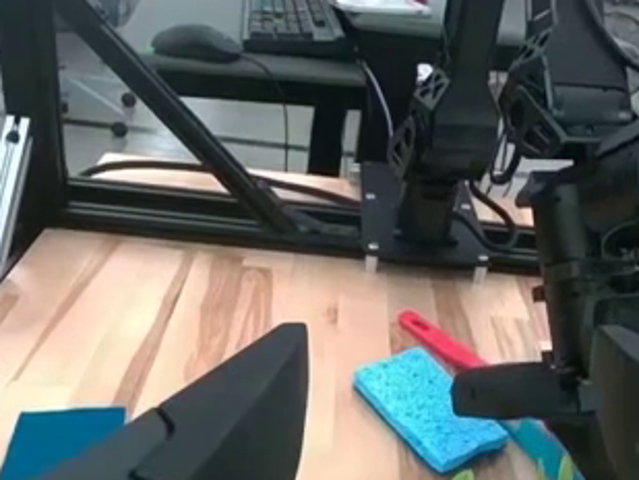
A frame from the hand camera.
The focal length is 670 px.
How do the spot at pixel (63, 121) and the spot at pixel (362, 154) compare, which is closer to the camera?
the spot at pixel (63, 121)
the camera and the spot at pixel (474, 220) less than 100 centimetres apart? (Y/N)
Y
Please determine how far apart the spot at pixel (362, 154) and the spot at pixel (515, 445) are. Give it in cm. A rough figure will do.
64 centimetres
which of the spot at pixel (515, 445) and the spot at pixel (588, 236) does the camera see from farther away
the spot at pixel (515, 445)
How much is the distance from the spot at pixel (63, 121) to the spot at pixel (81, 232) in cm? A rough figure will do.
11 centimetres
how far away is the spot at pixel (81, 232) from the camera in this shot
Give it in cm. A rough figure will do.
67 centimetres
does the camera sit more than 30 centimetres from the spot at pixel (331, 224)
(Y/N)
Y
